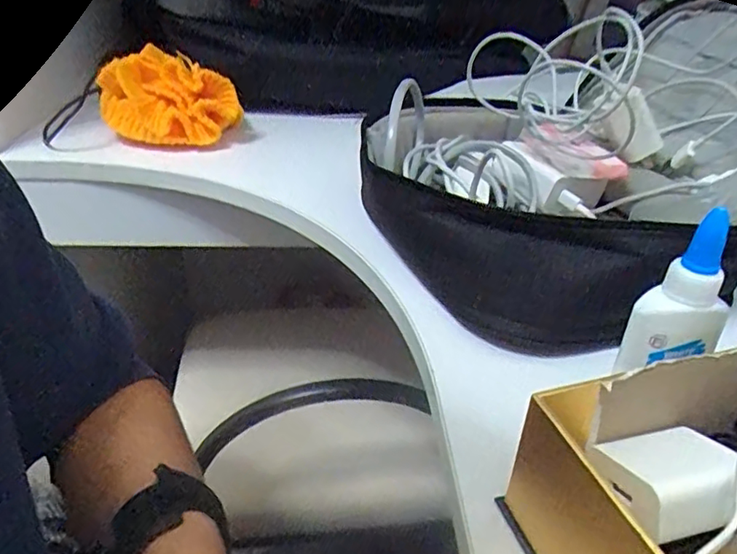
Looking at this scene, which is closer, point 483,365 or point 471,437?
point 471,437

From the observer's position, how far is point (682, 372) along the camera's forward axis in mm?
213

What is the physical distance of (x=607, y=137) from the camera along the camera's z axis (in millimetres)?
407

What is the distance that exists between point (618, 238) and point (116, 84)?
0.443 meters

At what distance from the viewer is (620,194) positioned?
0.404m

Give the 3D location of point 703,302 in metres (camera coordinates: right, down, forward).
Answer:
(0.137, 0.010, 0.234)

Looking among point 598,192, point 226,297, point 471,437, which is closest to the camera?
point 471,437

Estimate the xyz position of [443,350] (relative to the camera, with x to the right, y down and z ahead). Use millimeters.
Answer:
(41, 39, 308)

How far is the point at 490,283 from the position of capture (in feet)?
1.071

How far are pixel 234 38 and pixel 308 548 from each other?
55.8 centimetres

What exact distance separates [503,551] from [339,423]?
501 mm

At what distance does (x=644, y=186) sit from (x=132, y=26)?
57.7cm

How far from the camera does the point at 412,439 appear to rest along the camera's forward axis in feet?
2.283

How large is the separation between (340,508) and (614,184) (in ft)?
1.484

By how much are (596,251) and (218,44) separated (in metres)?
0.480

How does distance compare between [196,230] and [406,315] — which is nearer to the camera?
[406,315]

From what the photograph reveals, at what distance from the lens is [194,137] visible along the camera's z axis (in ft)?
1.747

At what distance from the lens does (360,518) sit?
0.636m

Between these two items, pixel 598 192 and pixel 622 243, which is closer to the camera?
pixel 622 243

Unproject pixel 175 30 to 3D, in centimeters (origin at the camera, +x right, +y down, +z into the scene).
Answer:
(-21.1, -26.9, 62.3)

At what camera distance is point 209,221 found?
56.5cm

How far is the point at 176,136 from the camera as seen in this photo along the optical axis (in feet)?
1.727

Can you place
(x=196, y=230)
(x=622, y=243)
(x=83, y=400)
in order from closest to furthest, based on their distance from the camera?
1. (x=622, y=243)
2. (x=83, y=400)
3. (x=196, y=230)
